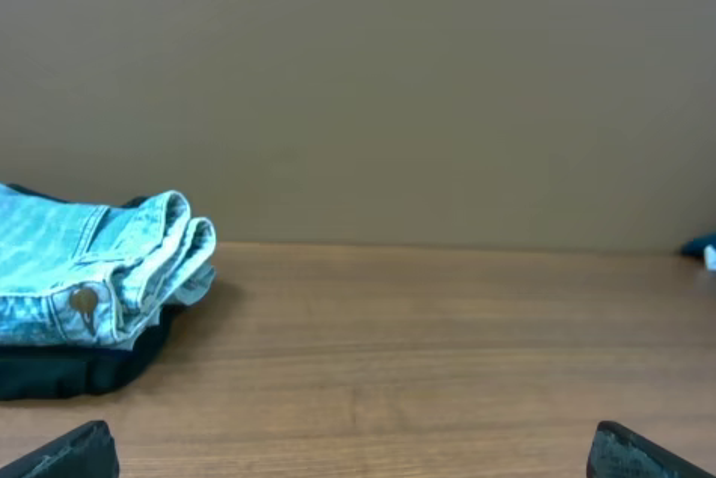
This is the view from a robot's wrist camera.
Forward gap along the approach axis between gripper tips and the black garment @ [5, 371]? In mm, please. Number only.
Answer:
196
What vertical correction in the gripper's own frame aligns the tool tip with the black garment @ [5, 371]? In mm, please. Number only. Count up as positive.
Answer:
-134
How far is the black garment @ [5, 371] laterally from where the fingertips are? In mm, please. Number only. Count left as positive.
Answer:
239
